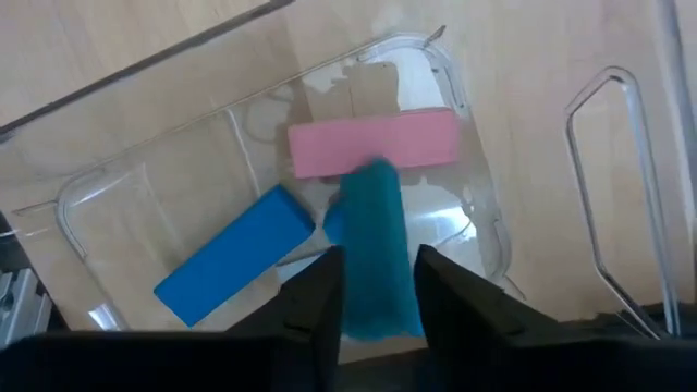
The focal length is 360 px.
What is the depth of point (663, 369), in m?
0.036
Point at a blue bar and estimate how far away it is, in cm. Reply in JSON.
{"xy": [232, 258], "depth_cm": 18.2}
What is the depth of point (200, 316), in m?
0.192
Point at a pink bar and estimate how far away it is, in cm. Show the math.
Position in the image: (370, 144)
Edge pixels: (289, 152), (458, 133)
Size in pixels = √((458 − 289)² + (152 − 133)²) = 170 px
Actual size ≈ 7.7 cm
Depth = focal length × actual size ÷ size in pixels = 360 × 7.7 ÷ 170 = 16.3 cm
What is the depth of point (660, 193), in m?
0.180
